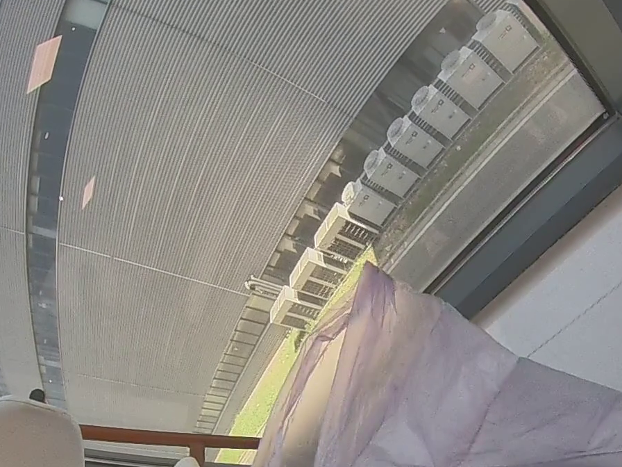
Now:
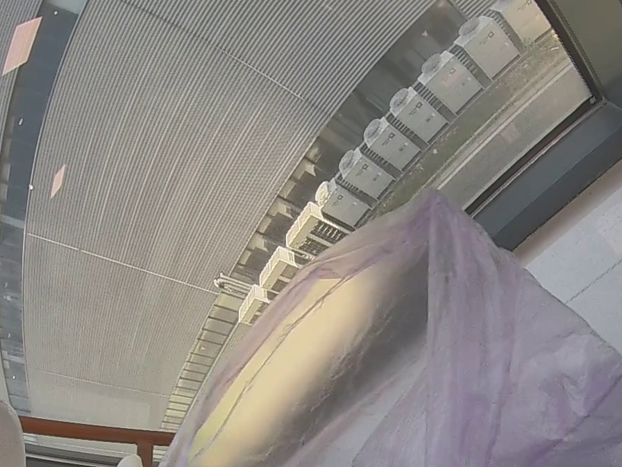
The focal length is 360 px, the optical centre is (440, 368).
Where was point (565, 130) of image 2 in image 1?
[585, 127]
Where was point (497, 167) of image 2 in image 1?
[518, 164]
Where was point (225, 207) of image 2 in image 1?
[253, 211]
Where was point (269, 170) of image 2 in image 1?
[295, 173]
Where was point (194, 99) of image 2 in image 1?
[218, 109]
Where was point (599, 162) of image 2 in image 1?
[619, 160]
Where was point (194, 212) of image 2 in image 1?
[223, 216]
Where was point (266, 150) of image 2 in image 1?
[291, 156]
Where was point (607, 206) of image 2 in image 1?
out of view
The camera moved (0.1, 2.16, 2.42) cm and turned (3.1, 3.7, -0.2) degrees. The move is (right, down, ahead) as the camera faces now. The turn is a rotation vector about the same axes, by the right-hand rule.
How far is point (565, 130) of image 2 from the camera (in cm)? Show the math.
In image 1: (585, 127)
Lens distortion: too large to triangulate
Estimated depth: about 46.0 cm
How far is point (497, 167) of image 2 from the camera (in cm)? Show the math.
In image 1: (518, 164)
Lens distortion: too large to triangulate
Estimated depth: about 51.2 cm
